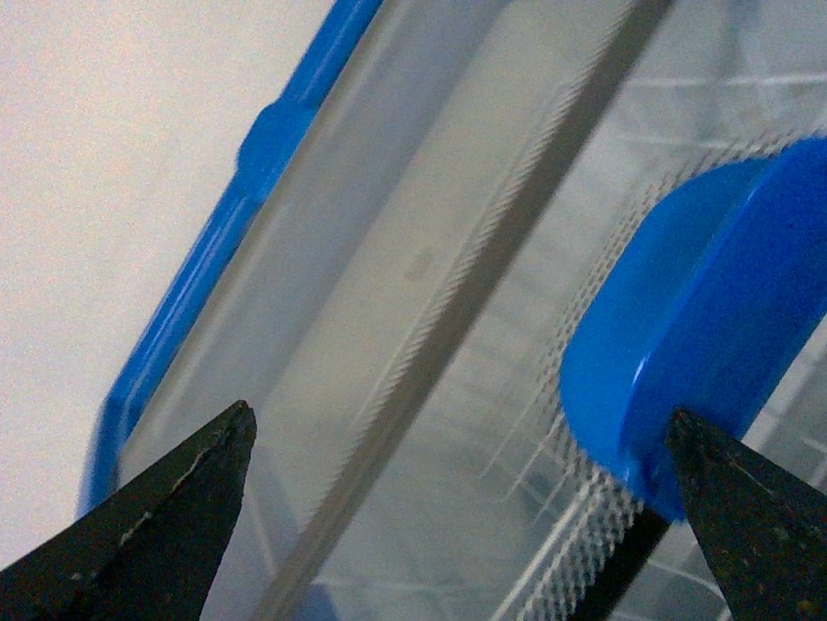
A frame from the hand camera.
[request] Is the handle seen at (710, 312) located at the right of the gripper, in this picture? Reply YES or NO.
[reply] YES.
